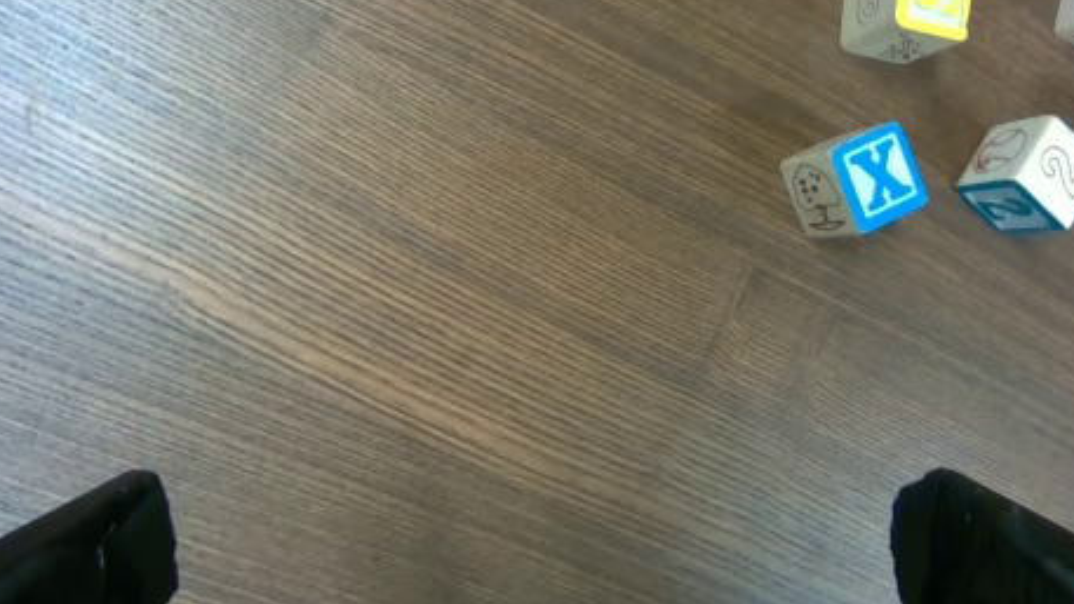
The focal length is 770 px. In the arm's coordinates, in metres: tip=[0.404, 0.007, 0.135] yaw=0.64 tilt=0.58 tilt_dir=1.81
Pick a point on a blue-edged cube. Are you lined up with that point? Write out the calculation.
Blue-edged cube: pixel (856, 184)
Going straight down, the gripper lands at: (423, 382)
Error right in the picture ≈ 0.134 m
Error up in the picture ≈ 0.065 m
Picture right, in the arm's axes = (cos(yaw), sin(yaw)) = (cos(0.64), sin(0.64)) = (0.802, 0.597)
Picture up, in the arm's axes = (-sin(yaw), cos(yaw)) = (-0.597, 0.802)
Move = error right * picture right + error up * picture up = 0.134 * (0.802, 0.597) + 0.065 * (-0.597, 0.802) = (0.069, 0.132) m
New position = tip + move = (0.404, 0.007) + (0.069, 0.132) = (0.473, 0.139) m
Length of the move = sqrt(0.069^2 + 0.132^2) = 0.149 m
Lined up (within 0.02 m)? 0.149 >= 0.02, so no
